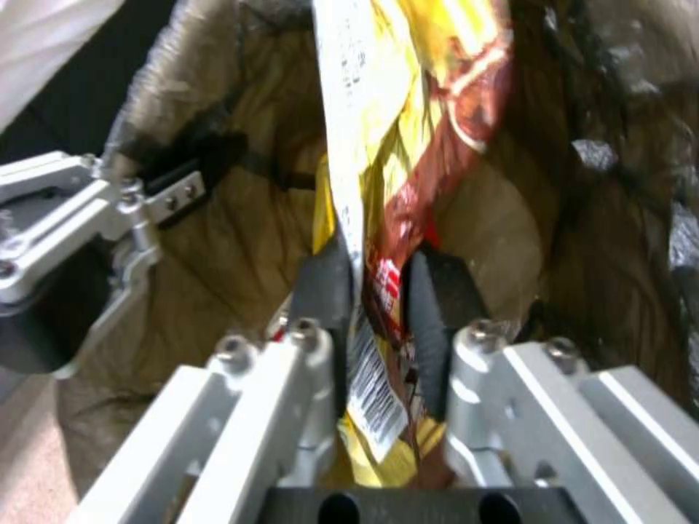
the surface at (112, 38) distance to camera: 68.7 centimeters.
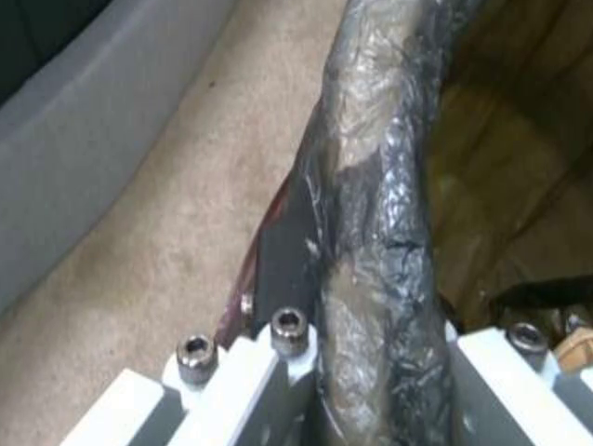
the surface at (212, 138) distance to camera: 72.6 centimeters.
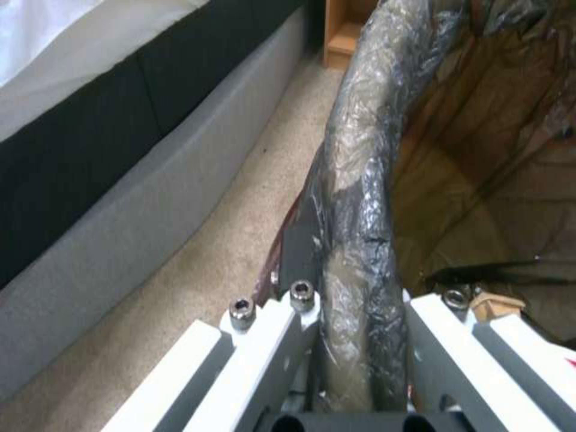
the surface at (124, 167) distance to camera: 48.0 centimeters.
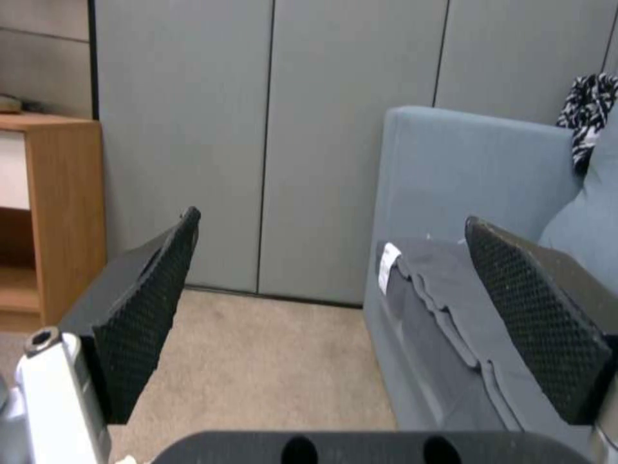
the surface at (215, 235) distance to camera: 109.7 centimeters.
